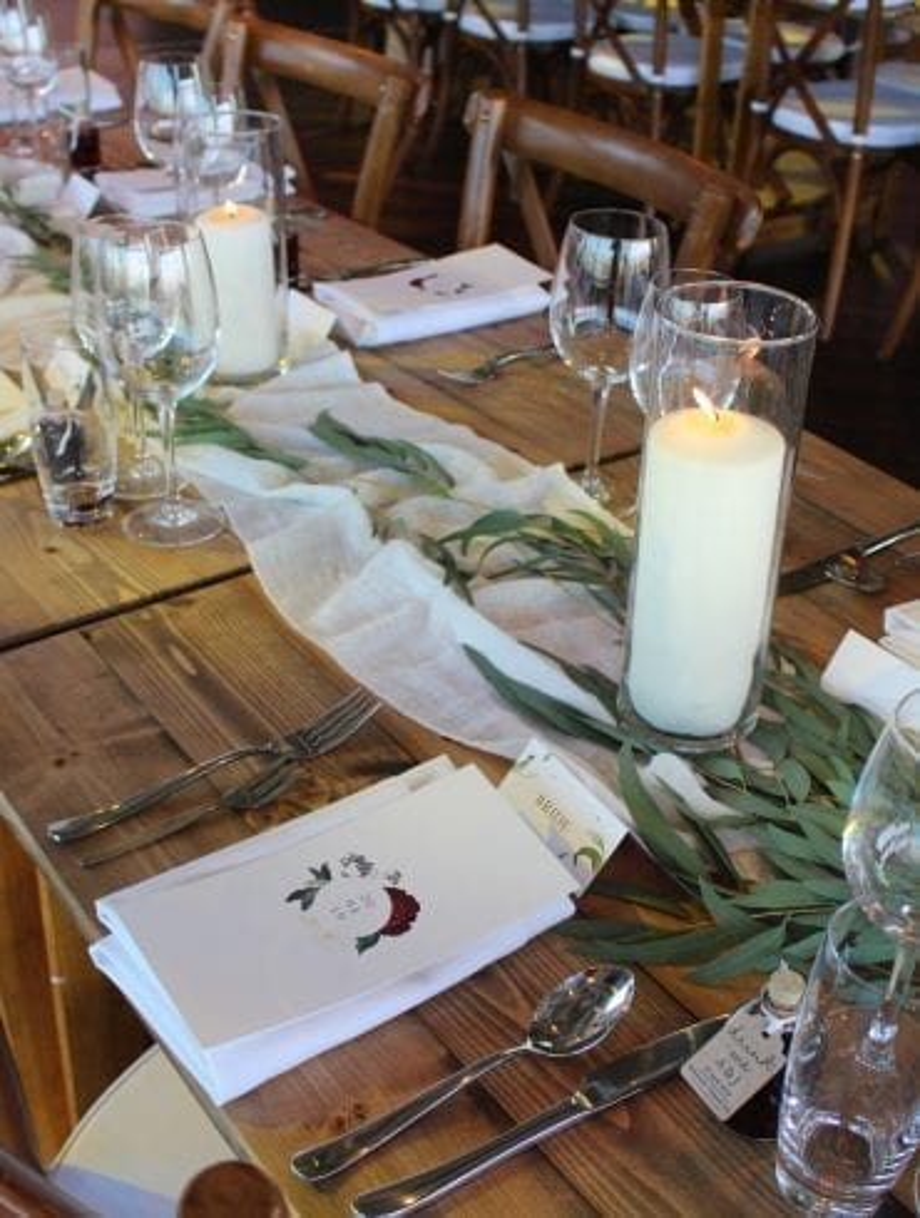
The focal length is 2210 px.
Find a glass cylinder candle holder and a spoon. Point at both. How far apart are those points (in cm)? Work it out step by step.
Glass cylinder candle holder: pixel (714, 505), depth ≈ 111.9 cm
Spoon: pixel (545, 1037), depth ≈ 100.7 cm
Gap in the image plane ≈ 26.4 cm
Depth gap = 111.9 - 100.7 = 11.2 cm
Straight-line distance = √(gap in the image plane² + depth gap²) = √(26.4² + 11.2²) = 28.7 cm
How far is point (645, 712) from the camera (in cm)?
118.4
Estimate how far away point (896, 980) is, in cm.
94.4
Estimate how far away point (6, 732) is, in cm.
118.4
